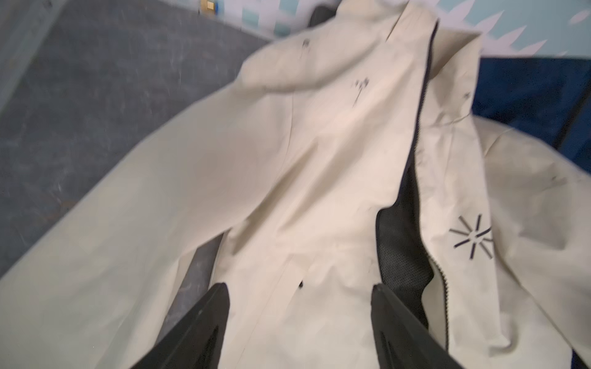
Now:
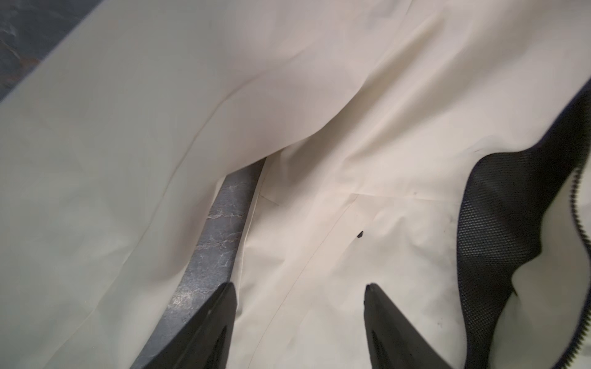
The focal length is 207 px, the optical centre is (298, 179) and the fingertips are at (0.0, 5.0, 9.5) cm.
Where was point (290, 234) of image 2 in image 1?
[241, 292]
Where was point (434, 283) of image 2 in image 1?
[367, 316]
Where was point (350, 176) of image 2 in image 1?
[284, 241]
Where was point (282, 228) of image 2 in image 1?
[235, 288]
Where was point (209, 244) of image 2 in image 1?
[181, 312]
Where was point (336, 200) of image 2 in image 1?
[277, 261]
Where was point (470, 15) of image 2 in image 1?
[333, 137]
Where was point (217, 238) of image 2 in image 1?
[187, 306]
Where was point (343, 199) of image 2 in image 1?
[282, 259]
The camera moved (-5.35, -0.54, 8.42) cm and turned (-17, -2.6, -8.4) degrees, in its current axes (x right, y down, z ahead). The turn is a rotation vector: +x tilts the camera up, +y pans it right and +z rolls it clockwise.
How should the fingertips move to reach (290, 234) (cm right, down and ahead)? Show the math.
In image 1: (241, 292)
Lens distortion: small
Corrected for the turn = (241, 292) rotated by (17, 2.6, 8.4) degrees = (246, 213)
Disparity in x = 246 − 290 = -44 px
Pixels from centre = 246 − 298 = -52 px
Depth = (focal length × move right − pixels from centre × move ahead) ÷ disparity = (207 × (-5.35) − (-52) × 8.42) ÷ (-44) = (-1107.45 − (-437.84)) ÷ (-44) = -669.61 ÷ (-44) = 15.2 cm
Right of the camera ≈ -0.6 cm
Down from the camera ≈ 3.8 cm
Offset = (right, down, depth) − fingertips = (-0.6, 3.8, 15.2) − (0.0, 5.0, 9.5) = (-0.6, -1.2, 5.7) cm
Between the fingers? no
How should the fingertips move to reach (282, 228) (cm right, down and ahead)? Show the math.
In image 1: (235, 288)
Lens distortion: small
Corrected for the turn = (235, 288) rotated by (17, 2.6, 8.4) degrees = (241, 209)
Disparity in x = 241 − 282 = -41 px
Pixels from centre = 241 − 298 = -57 px
Depth = (focal length × move right − pixels from centre × move ahead) ÷ disparity = (207 × (-5.35) − (-57) × 8.42) ÷ (-41) = (-1107.45 − (-479.94)) ÷ (-41) = -627.51 ÷ (-41) = 15.3 cm
Right of the camera ≈ -1.2 cm
Down from the camera ≈ 3.4 cm
Offset = (right, down, depth) − fingertips = (-1.2, 3.4, 15.3) − (0.0, 5.0, 9.5) = (-1.2, -1.6, 5.8) cm
Between the fingers? no
